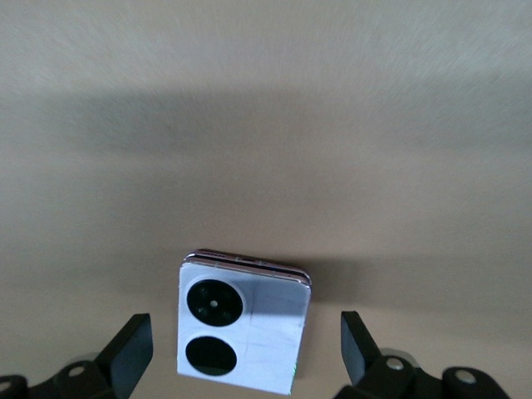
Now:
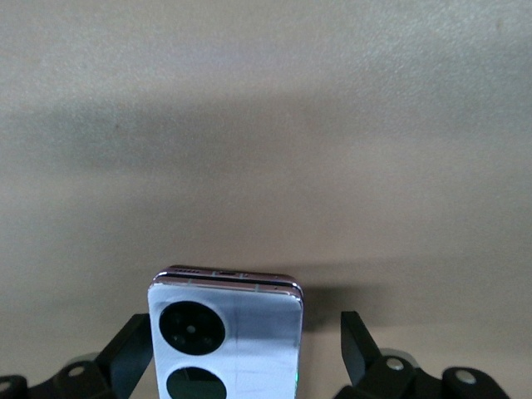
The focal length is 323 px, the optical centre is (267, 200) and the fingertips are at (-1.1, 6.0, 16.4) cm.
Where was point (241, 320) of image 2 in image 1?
[257, 300]
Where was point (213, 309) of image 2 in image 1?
[234, 288]
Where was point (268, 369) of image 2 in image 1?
[274, 344]
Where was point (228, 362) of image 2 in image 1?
[241, 334]
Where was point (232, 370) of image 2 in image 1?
[244, 342]
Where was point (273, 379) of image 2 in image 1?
[277, 353]
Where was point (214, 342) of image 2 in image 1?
[231, 317]
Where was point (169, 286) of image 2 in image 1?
[199, 266]
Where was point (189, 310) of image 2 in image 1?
[214, 287]
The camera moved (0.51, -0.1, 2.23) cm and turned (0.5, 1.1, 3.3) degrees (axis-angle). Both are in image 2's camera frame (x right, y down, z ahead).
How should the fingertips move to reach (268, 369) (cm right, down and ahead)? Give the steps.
Same point in image 1: (274, 344)
Lens distortion: small
Without the rotation = (274, 344) rotated by (-0.5, -1.1, -3.3) degrees = (276, 347)
Disparity in y = 347 - 369 = -22 px
Pixels from centre = 347 - 200 = 147 px
Depth = (focal length * move down - pixels from centre * move ahead) / disparity = (323 * (-0.1) - 147 * 2.23) / (-22) = (-32.3 - 327.81) / (-22) = -360.11 / (-22) = 16.4 cm
Right of the camera = (x - centre x) * depth / focal length = (268 - 267) * 16.4 / 323 = 0.1 cm
Down from the camera = (y - centre y) * depth / focal length = (369 - 200) * 16.4 / 323 = 8.6 cm
From the fingertips = (right, down, depth) - fingertips = (0.1, 8.6, 16.4) - (-1.1, 6.0, 16.4) = (1.2, 2.6, 0.0) cm
Between the fingers? no
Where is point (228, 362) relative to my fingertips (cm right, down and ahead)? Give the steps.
Same point in image 1: (241, 334)
Lens distortion: small
Without the rotation = (241, 334) rotated by (-0.5, -1.1, -3.3) degrees = (243, 339)
Disparity in y = 339 - 362 = -23 px
Pixels from centre = 339 - 200 = 139 px
Depth = (focal length * move down - pixels from centre * move ahead) / disparity = (323 * (-0.1) - 139 * 2.23) / (-23) = (-32.3 - 309.97) / (-23) = -342.27 / (-23) = 14.9 cm
Right of the camera = (x - centre x) * depth / focal length = (228 - 267) * 14.9 / 323 = -1.8 cm
Down from the camera = (y - centre y) * depth / focal length = (362 - 200) * 14.9 / 323 = 7.5 cm
From the fingertips = (right, down, depth) - fingertips = (-1.8, 7.5, 14.9) - (-1.1, 6.0, 16.4) = (-0.7, 1.5, -1.5) cm
Between the fingers? maybe
